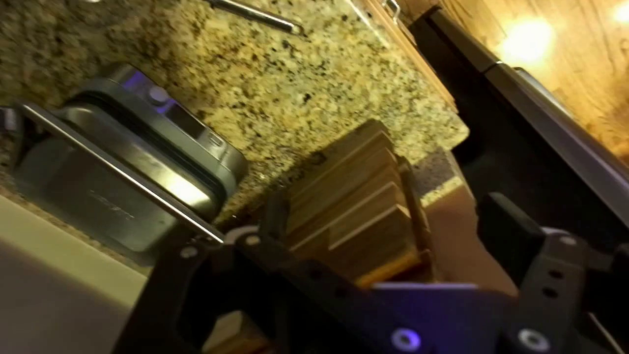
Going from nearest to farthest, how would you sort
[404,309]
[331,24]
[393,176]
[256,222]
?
1. [404,309]
2. [393,176]
3. [331,24]
4. [256,222]

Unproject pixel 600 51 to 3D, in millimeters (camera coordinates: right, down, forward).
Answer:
(1030, -458, 1312)

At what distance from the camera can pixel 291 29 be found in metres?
0.549

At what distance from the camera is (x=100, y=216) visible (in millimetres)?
565

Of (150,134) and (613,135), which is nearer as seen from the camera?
(150,134)

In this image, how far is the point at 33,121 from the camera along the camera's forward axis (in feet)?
1.491

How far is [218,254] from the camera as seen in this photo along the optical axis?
0.115 metres

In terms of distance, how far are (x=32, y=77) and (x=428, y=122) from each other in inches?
27.48

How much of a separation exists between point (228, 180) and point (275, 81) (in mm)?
184

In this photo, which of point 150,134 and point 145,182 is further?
point 150,134

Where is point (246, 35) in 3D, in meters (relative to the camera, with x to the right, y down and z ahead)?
(-0.111, -0.224, 0.567)

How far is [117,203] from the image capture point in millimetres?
545

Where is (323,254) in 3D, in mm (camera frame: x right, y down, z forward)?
(8, 100, 469)

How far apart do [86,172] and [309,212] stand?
0.331 m

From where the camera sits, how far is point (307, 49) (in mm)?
574

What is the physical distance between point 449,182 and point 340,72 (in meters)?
0.259

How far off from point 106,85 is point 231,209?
327 millimetres

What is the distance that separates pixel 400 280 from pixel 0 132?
2.250ft

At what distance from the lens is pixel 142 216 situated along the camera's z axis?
55.6 centimetres

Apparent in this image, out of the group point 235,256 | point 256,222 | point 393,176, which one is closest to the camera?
point 235,256

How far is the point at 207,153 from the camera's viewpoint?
600mm

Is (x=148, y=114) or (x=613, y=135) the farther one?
(x=613, y=135)

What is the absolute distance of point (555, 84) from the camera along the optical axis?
55.23 inches
